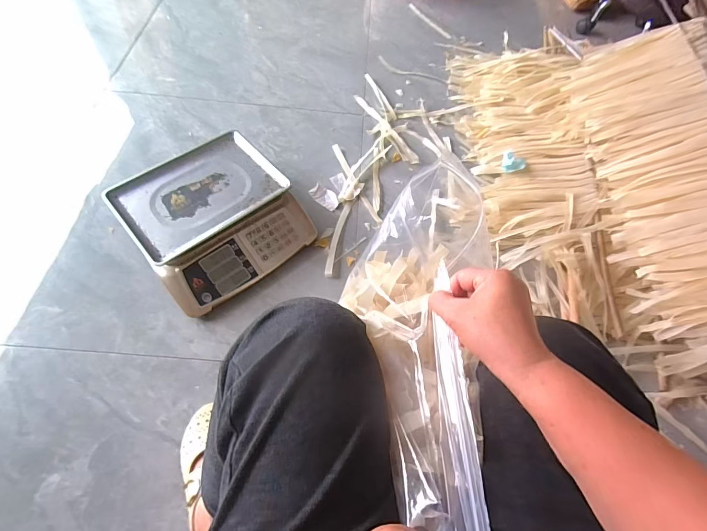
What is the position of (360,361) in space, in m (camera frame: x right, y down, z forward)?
(0.007, 0.095, 0.364)

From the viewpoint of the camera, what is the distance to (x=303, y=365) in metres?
0.34

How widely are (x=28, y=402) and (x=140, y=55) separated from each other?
1138mm

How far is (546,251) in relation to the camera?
883 millimetres

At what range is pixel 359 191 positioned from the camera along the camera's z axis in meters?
0.98

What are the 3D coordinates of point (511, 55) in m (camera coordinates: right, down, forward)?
(0.535, -0.710, 1.245)

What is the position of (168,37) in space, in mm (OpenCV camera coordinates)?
(-656, -809, 1304)

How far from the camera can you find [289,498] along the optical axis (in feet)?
0.98

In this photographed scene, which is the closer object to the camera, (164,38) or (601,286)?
(601,286)

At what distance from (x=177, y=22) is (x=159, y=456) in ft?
4.77

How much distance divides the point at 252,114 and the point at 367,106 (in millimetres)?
361

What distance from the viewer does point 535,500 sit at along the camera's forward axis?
32.3 cm

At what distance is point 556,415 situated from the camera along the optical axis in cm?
25.3

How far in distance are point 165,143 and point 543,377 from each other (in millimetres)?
1108

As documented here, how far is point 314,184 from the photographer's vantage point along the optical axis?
0.98 m

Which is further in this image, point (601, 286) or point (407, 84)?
point (407, 84)

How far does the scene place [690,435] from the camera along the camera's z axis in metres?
0.71

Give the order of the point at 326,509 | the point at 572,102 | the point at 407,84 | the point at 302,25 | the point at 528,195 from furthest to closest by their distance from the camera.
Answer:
the point at 302,25, the point at 407,84, the point at 572,102, the point at 528,195, the point at 326,509

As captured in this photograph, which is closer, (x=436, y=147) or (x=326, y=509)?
(x=326, y=509)

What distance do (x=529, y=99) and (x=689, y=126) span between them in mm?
408

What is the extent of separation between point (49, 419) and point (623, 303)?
120.0 cm

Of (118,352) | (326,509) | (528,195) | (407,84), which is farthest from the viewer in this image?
(407,84)

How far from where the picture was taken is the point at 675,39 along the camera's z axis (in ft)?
3.35
